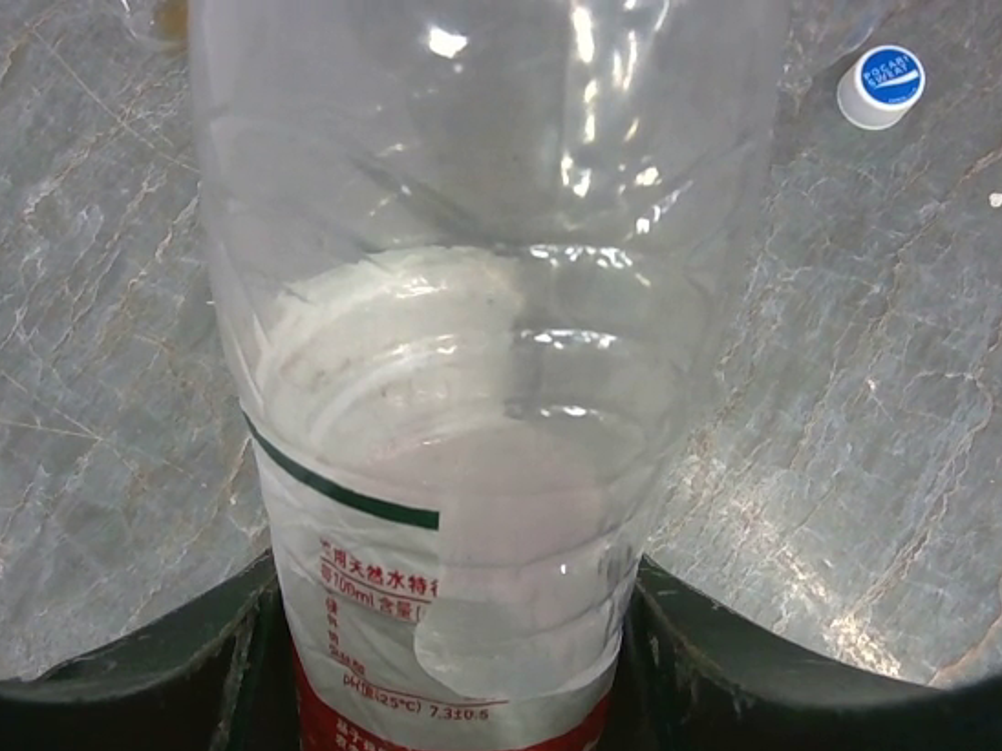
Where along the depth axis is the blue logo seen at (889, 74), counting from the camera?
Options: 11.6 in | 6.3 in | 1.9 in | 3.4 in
11.6 in
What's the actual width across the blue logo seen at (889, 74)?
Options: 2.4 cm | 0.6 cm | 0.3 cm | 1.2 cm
2.4 cm
